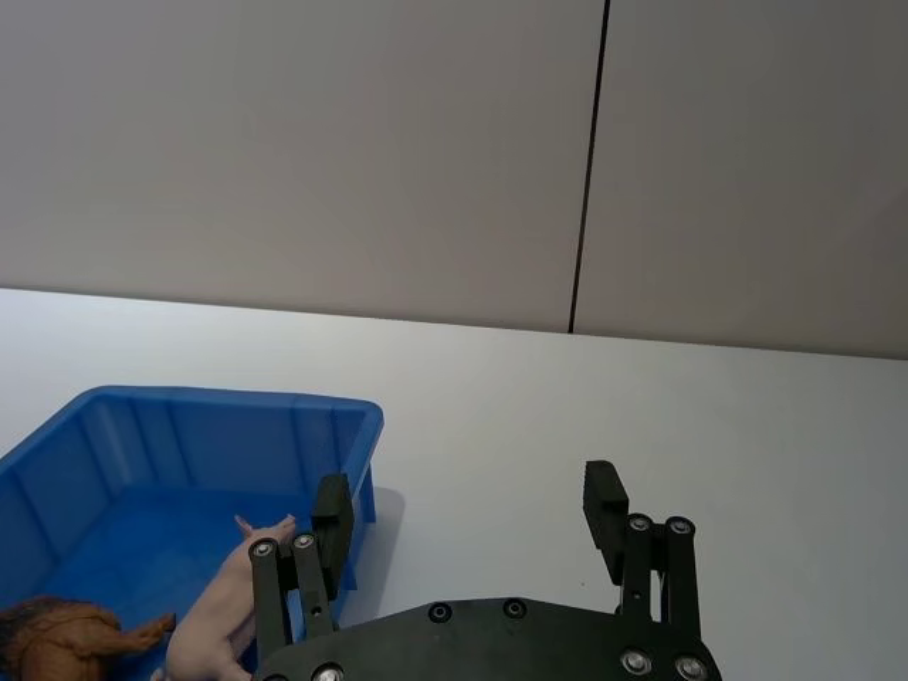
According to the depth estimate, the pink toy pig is 233 millimetres from the camera.
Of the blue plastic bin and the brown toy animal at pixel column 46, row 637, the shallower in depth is the brown toy animal.
